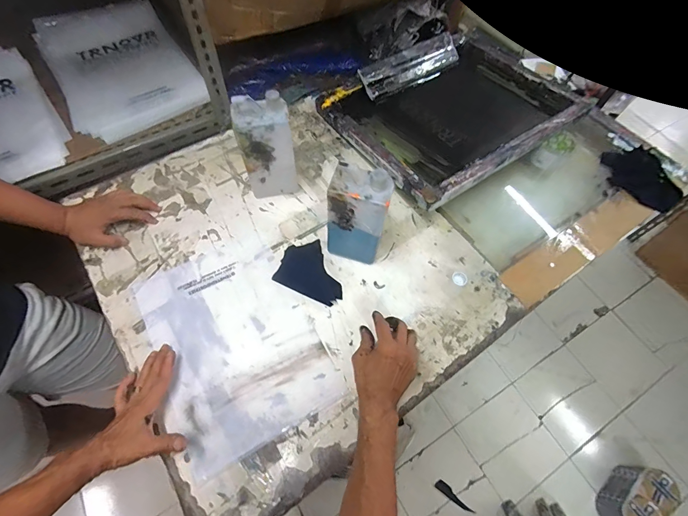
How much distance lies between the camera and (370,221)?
522 mm

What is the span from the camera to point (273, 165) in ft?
2.080

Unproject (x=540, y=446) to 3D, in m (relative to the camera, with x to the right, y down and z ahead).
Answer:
(0.690, 0.662, 1.180)

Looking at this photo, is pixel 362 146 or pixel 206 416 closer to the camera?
pixel 206 416

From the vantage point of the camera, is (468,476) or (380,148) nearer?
(380,148)

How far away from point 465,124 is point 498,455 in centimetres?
111.0

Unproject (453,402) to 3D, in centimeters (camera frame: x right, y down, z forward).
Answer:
(41.2, 54.3, 126.3)

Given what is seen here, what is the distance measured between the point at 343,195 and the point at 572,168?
2.042 feet

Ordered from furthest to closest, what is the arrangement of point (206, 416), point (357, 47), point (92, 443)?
1. point (357, 47)
2. point (206, 416)
3. point (92, 443)

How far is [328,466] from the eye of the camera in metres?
0.500

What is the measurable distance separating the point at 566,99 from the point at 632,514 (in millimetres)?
1210

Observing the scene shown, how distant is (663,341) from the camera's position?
1.313 metres

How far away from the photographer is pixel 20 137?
0.680 meters

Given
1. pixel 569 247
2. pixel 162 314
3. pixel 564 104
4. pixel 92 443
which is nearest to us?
pixel 92 443

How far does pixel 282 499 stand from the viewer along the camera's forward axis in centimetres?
47.1

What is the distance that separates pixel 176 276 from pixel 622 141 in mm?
1025

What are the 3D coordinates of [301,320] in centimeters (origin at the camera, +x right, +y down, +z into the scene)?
(-7.5, 11.0, 59.5)

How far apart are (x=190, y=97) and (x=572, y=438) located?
5.237 ft

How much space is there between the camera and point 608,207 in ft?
2.352

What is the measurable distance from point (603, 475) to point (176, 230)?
1.598 m

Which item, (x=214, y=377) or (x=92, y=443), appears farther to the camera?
(x=214, y=377)

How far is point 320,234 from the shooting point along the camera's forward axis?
676mm

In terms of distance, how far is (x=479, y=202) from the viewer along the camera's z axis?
2.329 feet
